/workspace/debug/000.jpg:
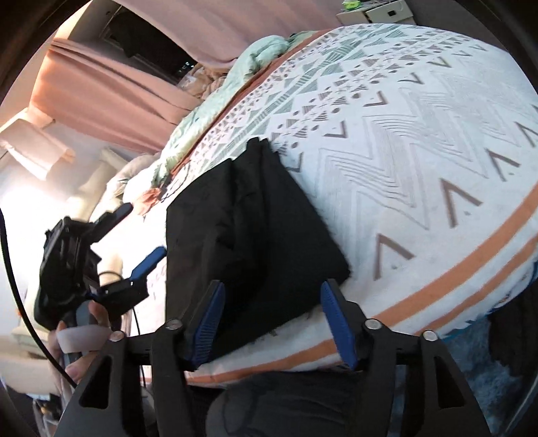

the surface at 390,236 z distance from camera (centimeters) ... 16.1
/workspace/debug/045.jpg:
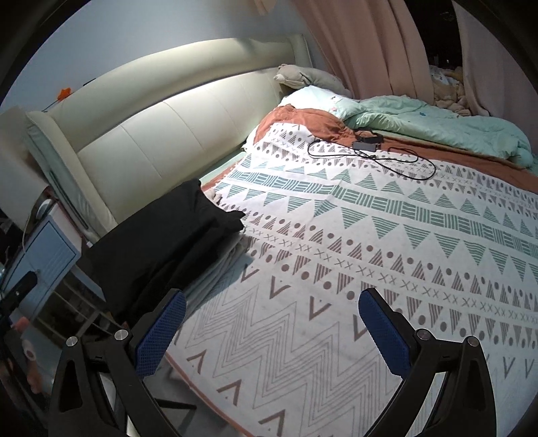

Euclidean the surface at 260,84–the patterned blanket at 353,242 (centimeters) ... 109.8
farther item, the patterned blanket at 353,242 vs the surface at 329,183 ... surface at 329,183
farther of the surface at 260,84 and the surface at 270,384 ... surface at 260,84
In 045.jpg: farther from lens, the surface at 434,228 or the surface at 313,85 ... surface at 313,85
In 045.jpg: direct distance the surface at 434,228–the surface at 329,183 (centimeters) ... 32.6
